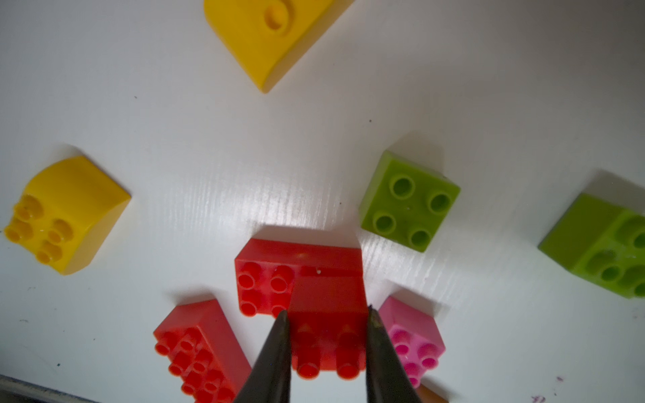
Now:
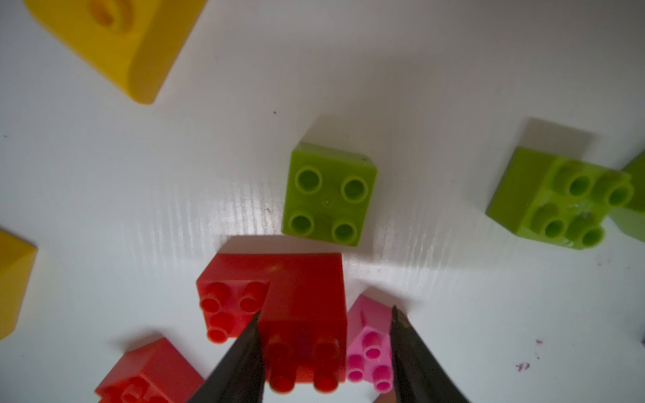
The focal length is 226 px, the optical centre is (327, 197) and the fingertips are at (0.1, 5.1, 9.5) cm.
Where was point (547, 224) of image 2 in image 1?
[605, 269]
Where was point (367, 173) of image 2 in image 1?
[453, 191]
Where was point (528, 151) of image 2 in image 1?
[595, 199]
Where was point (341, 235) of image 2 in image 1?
[415, 240]
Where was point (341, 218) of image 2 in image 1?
[418, 225]
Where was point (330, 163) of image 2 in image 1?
[423, 176]
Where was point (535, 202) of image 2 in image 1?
[595, 247]
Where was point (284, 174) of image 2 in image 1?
[366, 175]
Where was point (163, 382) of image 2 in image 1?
[212, 338]
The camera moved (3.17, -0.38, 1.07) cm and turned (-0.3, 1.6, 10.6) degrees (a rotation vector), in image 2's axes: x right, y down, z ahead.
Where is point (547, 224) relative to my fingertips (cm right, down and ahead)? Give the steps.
In image 1: (605, 269)
Lens distortion: small
Corrected for the turn = (605, 269) rotated by (0.3, -1.6, -10.6) degrees = (597, 215)
Parallax in x = 597 − 547 = 50 px
Pixels from centre = 597 − 327 = 270 px
Depth = (focal length × move right − pixels from centre × move ahead) / parallax = (226 × 3.17 − 270 × 1.07) / 50 = (716.42 − 288.9) / 50 = 427.52 / 50 = 8.6 cm
Right of the camera = (x − centre x) × depth / focal length = (547 − 327) × 8.6 / 226 = 8.4 cm
Down from the camera = (y − centre y) × depth / focal length = (224 − 197) × 8.6 / 226 = 1.0 cm
From the fingertips = (right, down, depth) − fingertips = (8.4, 1.0, 8.6) − (0.1, 5.1, 9.5) = (8.3, -4.1, -0.9) cm
If I closed now, would that point be between the fingertips? no
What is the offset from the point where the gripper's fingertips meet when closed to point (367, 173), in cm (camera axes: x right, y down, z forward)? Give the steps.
In image 1: (453, 191)
Lens distortion: small
Corrected for the turn = (453, 191) rotated by (0.3, -1.6, -10.6) degrees = (442, 168)
Parallax in x = 442 − 367 = 75 px
Pixels from centre = 442 − 327 = 115 px
Depth = (focal length × move right − pixels from centre × move ahead) / parallax = (226 × 3.17 − 115 × 1.07) / 75 = (716.42 − 123.05) / 75 = 593.37 / 75 = 7.9 cm
Right of the camera = (x − centre x) × depth / focal length = (367 − 327) × 7.9 / 226 = 1.4 cm
Down from the camera = (y − centre y) × depth / focal length = (173 − 197) × 7.9 / 226 = -0.8 cm
From the fingertips = (right, down, depth) − fingertips = (1.4, -0.8, 7.9) − (0.1, 5.1, 9.5) = (1.3, -5.9, -1.6) cm
If I closed now, would that point be between the fingertips? no
